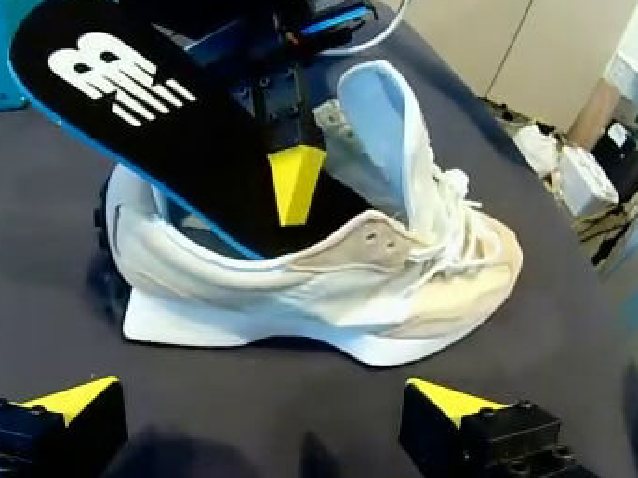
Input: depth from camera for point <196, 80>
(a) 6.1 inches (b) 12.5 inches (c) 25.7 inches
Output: a
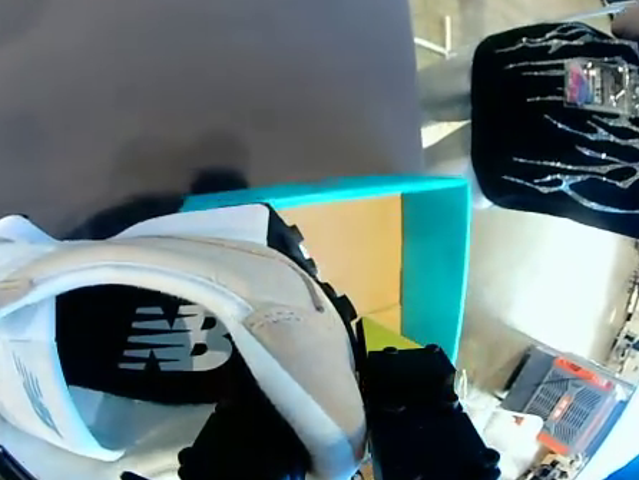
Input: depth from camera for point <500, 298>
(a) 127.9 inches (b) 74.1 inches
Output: b
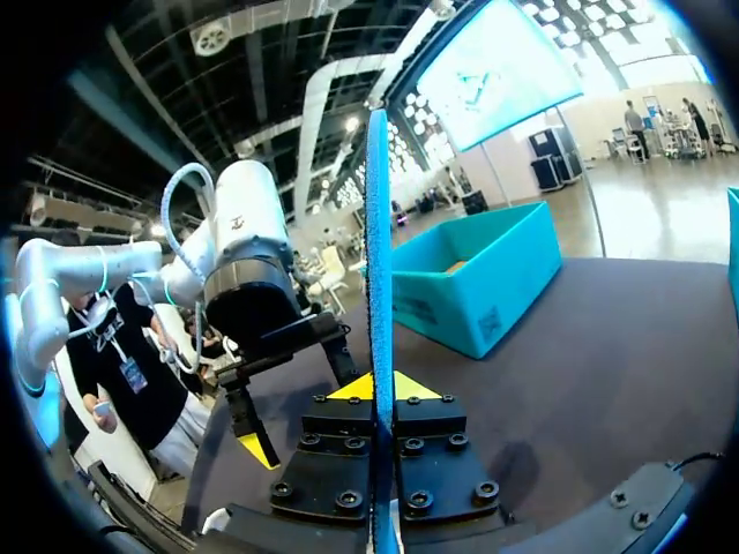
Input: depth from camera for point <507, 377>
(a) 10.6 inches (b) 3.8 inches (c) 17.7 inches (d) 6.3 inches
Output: a
